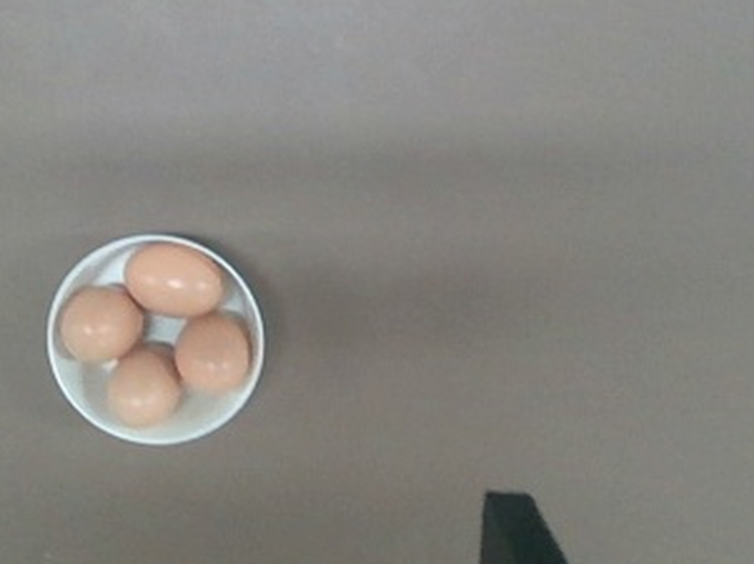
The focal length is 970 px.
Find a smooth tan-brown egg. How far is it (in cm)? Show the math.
Pixel: (171, 276)
Edges: (126, 280), (221, 280)
Apparent size = 221 − 126 = 95 px
Physical size ≈ 5.3 cm
Distance from the camera = focal length × physical size / apparent size = 970 × 5.3 / 95 = 54.1 cm
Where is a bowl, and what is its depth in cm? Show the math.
Pixel: (81, 382)
Edges: (48, 339), (264, 339)
Apparent size = 264 − 48 = 216 px
Physical size ≈ 12.2 cm
Distance from the camera = focal length × physical size / apparent size = 970 × 12.2 / 216 = 54.8 cm
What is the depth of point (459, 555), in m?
0.599
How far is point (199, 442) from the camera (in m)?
0.592
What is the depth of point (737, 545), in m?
0.597
